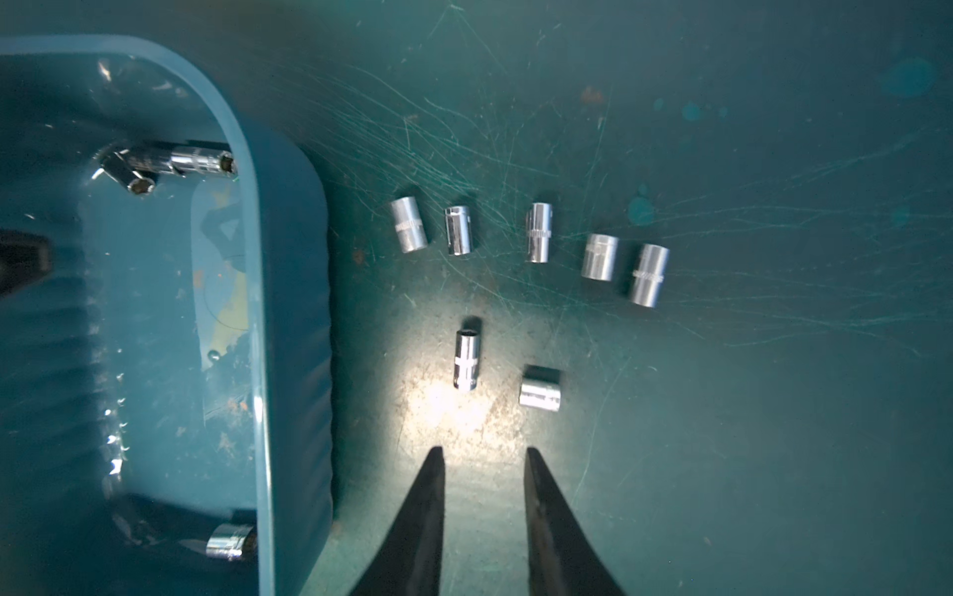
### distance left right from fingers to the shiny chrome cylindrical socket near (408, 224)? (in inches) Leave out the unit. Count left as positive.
1.3

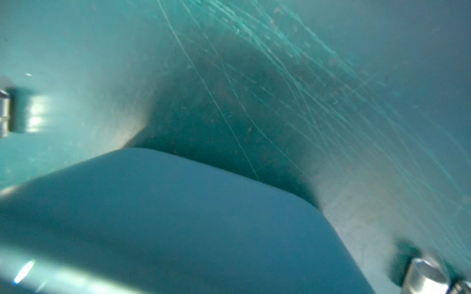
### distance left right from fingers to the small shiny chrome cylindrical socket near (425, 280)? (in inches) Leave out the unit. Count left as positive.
-3.8

